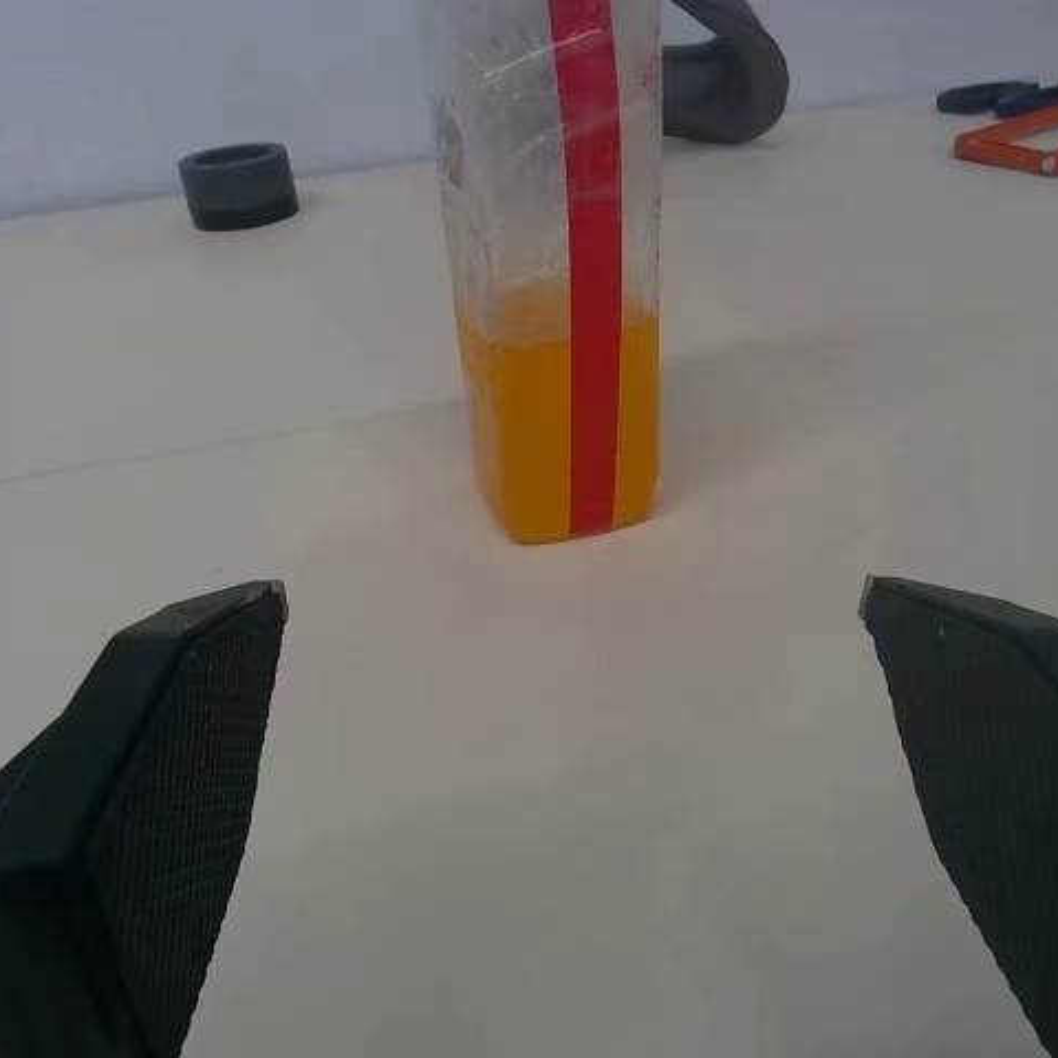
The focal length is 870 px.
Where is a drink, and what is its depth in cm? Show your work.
Location: (565, 426)
Opposite edges: (450, 272), (657, 272)
Size in pixels = 657 - 450 = 207 px
True size ~ 4.7 cm
Depth = focal length * true size / size in pixels = 870 * 4.7 / 207 = 19.8 cm
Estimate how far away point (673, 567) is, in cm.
21.1
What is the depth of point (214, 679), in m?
0.079
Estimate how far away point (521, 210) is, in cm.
17.7
